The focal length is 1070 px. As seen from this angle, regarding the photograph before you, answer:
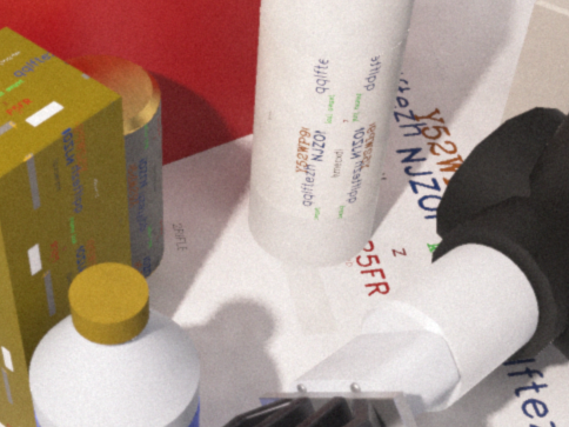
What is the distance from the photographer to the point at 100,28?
584mm

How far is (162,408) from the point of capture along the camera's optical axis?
1.359 ft

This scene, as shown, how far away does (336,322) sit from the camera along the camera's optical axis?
600 mm

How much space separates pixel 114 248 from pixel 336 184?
0.148 m

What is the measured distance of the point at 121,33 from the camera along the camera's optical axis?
1.950 feet

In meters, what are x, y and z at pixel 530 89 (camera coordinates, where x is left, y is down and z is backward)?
(-0.149, -0.074, -0.658)

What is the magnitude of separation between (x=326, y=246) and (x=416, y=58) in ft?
0.719

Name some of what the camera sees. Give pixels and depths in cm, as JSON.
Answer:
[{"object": "bottle", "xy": [112, 408], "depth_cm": 40.6}, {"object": "box", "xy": [7, 205], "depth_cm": 40.4}]

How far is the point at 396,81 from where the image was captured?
558 millimetres

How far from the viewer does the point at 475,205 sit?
1.777 ft

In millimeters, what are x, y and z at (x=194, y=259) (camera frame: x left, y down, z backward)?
(53, 27, -627)

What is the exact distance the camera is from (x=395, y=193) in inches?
26.68

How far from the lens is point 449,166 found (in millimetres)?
699
